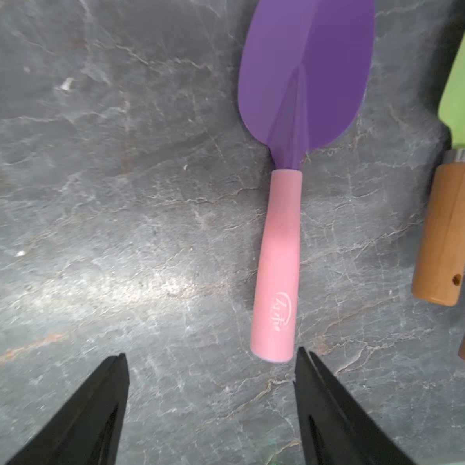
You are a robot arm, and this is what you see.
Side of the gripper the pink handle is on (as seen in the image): right
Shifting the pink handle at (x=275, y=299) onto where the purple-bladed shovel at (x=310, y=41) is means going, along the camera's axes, 0.6 inches to the right, 5.1 inches up and 0.3 inches back.
